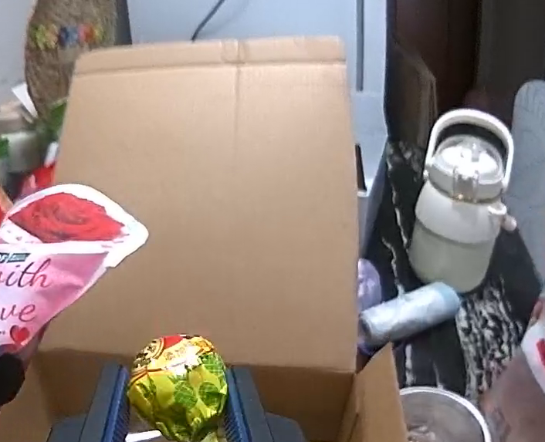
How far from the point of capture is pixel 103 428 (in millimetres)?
85

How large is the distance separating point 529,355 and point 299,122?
9.04 inches

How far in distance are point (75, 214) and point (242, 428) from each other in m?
0.115

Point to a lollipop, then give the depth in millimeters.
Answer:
(179, 382), 105 millimeters

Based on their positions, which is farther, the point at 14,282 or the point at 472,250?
the point at 472,250

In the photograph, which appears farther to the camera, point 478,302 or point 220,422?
point 478,302

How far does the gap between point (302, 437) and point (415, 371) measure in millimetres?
366

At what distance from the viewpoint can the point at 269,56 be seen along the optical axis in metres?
0.367

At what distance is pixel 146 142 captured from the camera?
348 mm

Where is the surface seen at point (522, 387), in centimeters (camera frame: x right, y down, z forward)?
(16.8, 10.2, 26.6)

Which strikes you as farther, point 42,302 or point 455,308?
point 455,308

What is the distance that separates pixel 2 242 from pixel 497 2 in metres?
3.669

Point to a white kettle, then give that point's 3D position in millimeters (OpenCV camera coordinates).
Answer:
(457,220), at (192, -3, 466)

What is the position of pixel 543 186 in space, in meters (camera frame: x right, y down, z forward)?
(0.425, -0.059, 0.653)

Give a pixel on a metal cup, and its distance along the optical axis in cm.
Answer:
(445, 436), 33.0 cm

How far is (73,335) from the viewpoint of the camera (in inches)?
12.16

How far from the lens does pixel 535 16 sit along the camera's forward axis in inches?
98.40

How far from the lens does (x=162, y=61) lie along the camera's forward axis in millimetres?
370

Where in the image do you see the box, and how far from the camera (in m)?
[210, 158], 0.343 m

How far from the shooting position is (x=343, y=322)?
0.313m

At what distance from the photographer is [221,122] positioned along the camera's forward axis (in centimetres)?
35.1
